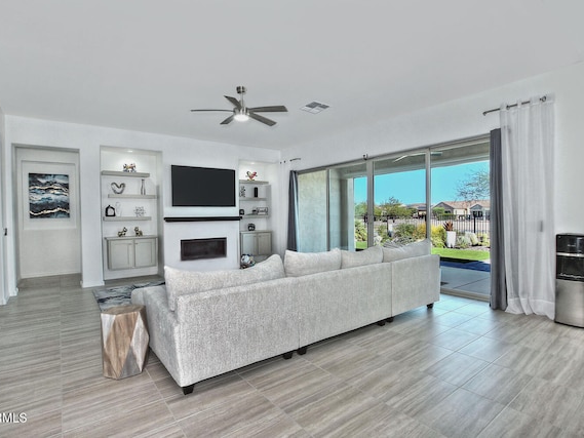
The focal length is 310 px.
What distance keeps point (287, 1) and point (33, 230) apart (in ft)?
22.2

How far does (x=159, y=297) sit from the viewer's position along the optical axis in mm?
2502

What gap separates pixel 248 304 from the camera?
2.34 metres

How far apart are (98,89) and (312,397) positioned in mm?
4293

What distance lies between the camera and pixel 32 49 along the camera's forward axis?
2961 mm

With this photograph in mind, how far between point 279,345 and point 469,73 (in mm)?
3703

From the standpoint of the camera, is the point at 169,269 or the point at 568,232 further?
the point at 568,232

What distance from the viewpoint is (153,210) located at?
674cm

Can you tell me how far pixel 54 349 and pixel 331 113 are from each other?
15.5 ft

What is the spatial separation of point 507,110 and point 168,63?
411 cm

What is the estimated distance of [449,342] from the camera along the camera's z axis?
10.0 ft

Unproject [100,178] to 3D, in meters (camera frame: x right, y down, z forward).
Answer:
(-3.47, -0.72, 5.51)

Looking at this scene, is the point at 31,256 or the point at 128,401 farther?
the point at 31,256

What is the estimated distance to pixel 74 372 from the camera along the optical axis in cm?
246

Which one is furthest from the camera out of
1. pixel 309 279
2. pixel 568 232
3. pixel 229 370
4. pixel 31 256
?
pixel 31 256

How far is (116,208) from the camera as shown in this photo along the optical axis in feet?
20.7

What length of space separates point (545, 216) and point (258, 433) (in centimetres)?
391

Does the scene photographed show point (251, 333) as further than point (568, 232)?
No

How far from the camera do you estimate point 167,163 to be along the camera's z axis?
6295 mm

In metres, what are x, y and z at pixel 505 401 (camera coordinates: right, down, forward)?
(1.40, 1.20, 2.11)

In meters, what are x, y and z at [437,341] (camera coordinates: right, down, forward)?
(1.40, 1.18, 3.07)

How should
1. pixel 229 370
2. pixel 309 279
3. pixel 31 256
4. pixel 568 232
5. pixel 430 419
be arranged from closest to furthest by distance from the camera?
pixel 430 419 → pixel 229 370 → pixel 309 279 → pixel 568 232 → pixel 31 256

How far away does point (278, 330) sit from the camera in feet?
8.30
